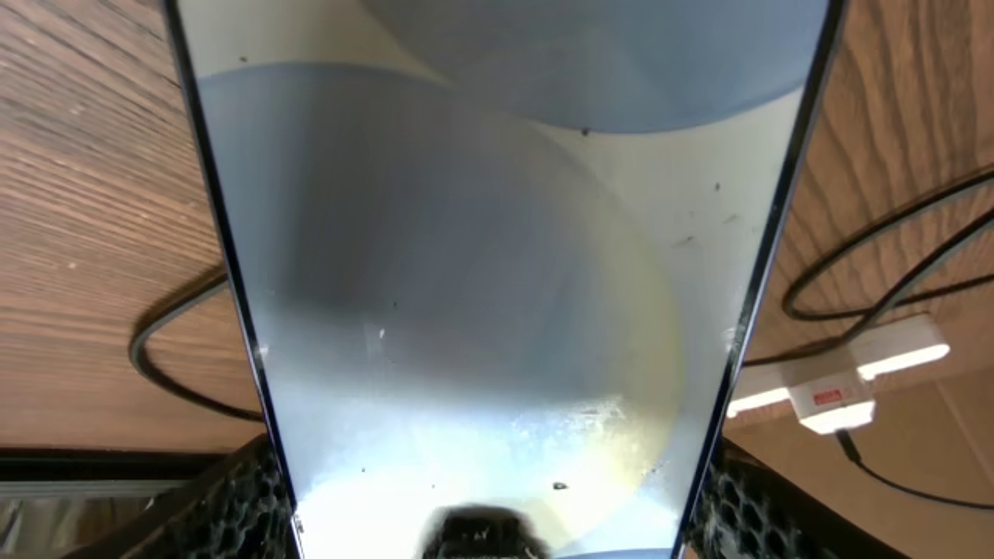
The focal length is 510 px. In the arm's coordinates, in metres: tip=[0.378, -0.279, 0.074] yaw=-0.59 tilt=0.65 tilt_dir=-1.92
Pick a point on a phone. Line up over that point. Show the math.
Phone: at (502, 165)
Going straight down, the gripper lands at: (493, 458)
Offset right in the image ≈ 0.007 m
Offset up in the image ≈ 0.049 m
Image right, in the arm's axes = (cos(yaw), sin(yaw)) = (cos(-0.59), sin(-0.59)) = (0.831, -0.556)
Image up, in the arm's axes = (-sin(yaw), cos(yaw)) = (0.556, 0.831)
Move = offset right × image right + offset up × image up = 0.007 × (0.831, -0.556) + 0.049 × (0.556, 0.831) = (0.033, 0.037) m
Goal = tip + move = (0.378, -0.279) + (0.033, 0.037) = (0.411, -0.242) m
Distance to move = √(0.033² + 0.037²) = 0.050 m
Lined up already (within 0.02 m)? 0.050 ≥ 0.02, so no
